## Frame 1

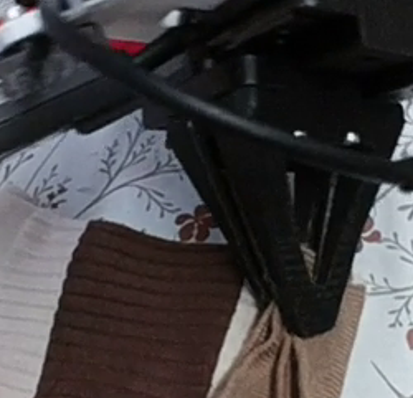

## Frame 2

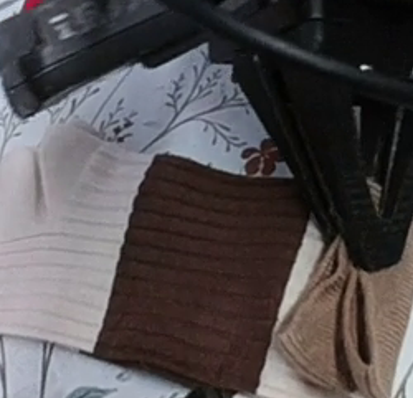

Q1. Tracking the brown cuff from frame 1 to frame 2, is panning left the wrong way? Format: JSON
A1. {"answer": "yes"}

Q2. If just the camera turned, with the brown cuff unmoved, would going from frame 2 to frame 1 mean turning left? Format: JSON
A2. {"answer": "no"}

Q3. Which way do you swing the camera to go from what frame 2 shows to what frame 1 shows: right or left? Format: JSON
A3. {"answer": "right"}

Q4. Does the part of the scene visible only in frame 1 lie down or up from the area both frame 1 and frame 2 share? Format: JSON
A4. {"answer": "up"}

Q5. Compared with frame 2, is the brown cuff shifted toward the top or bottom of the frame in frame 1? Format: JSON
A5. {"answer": "bottom"}

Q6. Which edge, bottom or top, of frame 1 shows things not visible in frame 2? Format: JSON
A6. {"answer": "top"}

